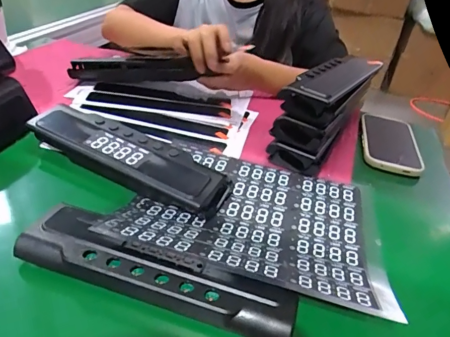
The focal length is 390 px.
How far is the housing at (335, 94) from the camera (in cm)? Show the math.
Edge pixels: (292, 118), (361, 57)
True span ≈ 12.9 cm
Span in the image = √((361 - 292)² + (118 - 57)²) = 92 px
Distance = focal length × true span / span in the image = 390 × 12.9 / 92 = 54.7 cm
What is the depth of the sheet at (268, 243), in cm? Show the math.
Edge pixels: (89, 229), (407, 321)
True span ≈ 35.4 cm
Span in the image = √((407 - 89)² + (321 - 229)²) = 331 px
Distance = focal length × true span / span in the image = 390 × 35.4 / 331 = 41.7 cm
